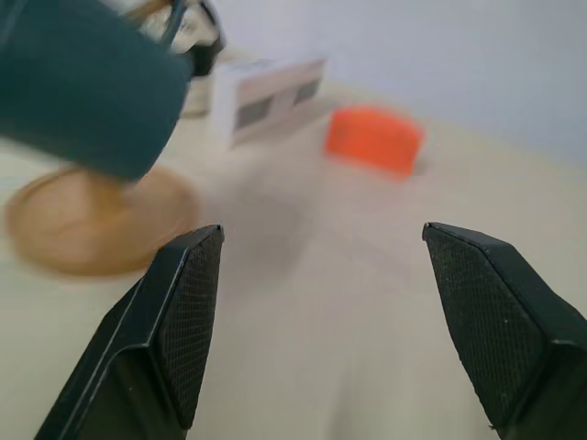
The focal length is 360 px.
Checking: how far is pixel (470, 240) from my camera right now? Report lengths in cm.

Somewhere near 8 cm.

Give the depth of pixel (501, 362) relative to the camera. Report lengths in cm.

Roughly 7 cm from the viewpoint.

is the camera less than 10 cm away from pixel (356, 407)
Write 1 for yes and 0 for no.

0

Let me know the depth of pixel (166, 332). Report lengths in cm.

Maybe 6 cm.

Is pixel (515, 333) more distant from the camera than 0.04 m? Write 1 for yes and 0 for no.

1

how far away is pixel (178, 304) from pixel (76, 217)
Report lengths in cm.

24 cm or so.

